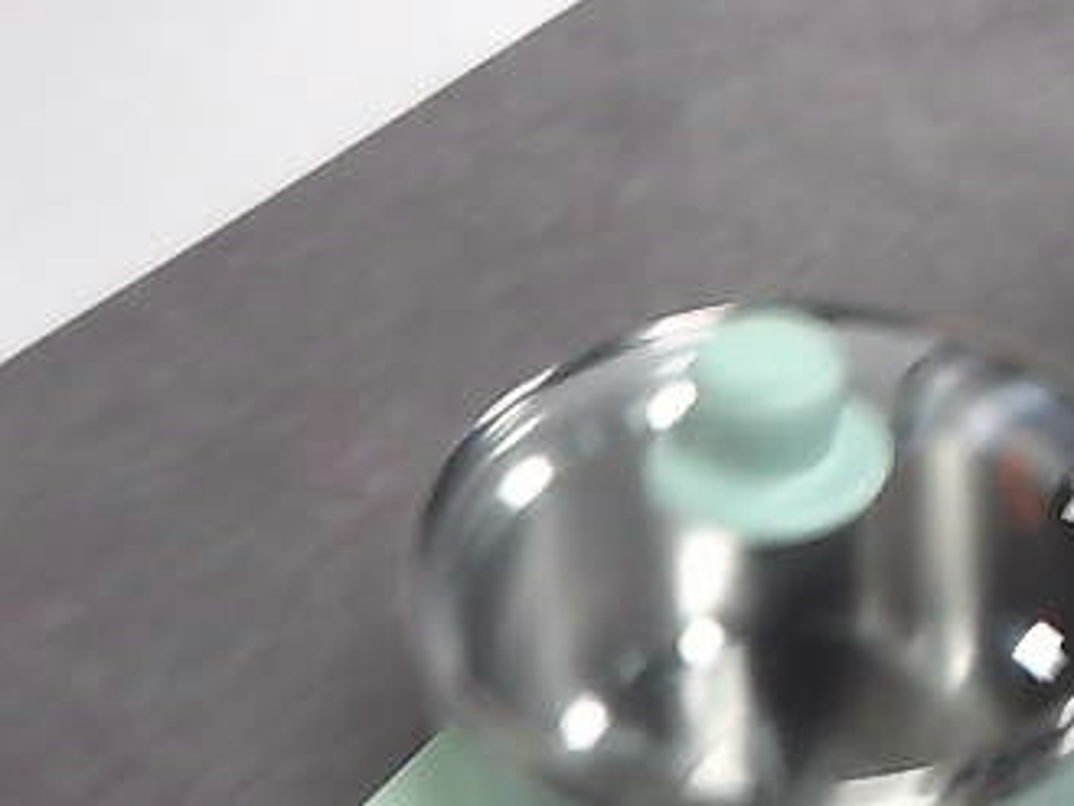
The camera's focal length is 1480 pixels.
The mint-green knob measures 1.6 inches across.
The mint-green knob has a depth from the camera of 11.4 inches.
